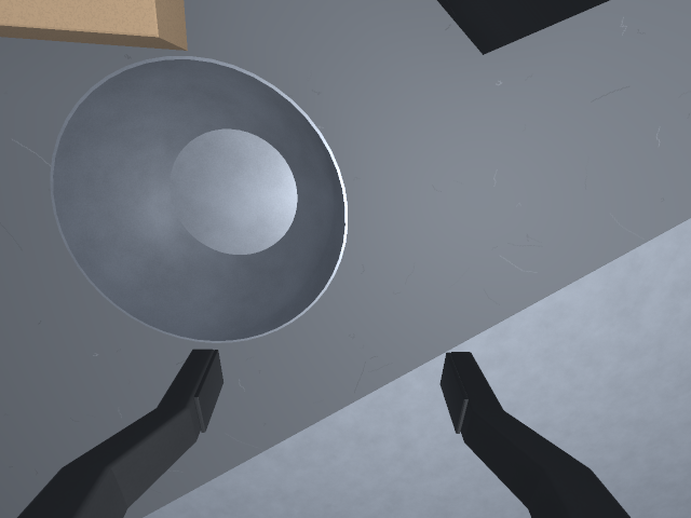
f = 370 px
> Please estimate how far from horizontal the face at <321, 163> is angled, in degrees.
65°
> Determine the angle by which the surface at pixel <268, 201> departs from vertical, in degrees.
90°
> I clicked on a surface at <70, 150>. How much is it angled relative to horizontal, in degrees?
81°
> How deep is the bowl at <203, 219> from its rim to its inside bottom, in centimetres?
6.2 centimetres
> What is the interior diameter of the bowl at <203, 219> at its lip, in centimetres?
14.5 centimetres
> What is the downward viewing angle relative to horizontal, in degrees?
69°
